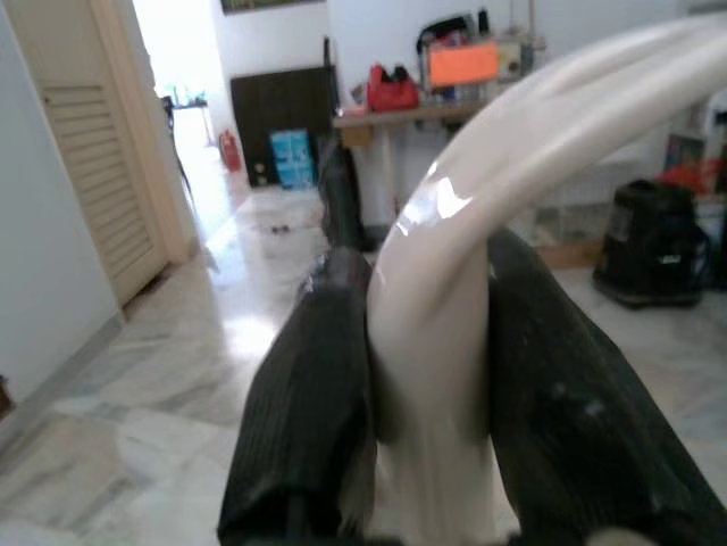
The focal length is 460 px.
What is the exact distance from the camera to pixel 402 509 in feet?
0.284

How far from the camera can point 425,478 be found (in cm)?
8.0

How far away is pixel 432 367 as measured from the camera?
0.215 feet

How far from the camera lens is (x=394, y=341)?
0.214ft

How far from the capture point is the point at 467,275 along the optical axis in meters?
0.060

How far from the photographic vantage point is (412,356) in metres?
0.065

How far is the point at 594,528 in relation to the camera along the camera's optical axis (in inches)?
3.13

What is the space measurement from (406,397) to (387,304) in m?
0.016

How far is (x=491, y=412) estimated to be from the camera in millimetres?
69

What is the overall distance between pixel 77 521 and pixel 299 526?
48.97 inches

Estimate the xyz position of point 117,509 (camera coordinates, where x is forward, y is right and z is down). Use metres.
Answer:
(1.033, -0.554, 0.552)

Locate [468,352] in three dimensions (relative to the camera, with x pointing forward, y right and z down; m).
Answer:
(0.065, 0.015, 0.012)

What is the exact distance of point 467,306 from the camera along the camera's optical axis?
0.203ft

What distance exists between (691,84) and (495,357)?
6.0cm

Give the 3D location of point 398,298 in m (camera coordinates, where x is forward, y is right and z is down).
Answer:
(0.062, 0.005, 0.005)
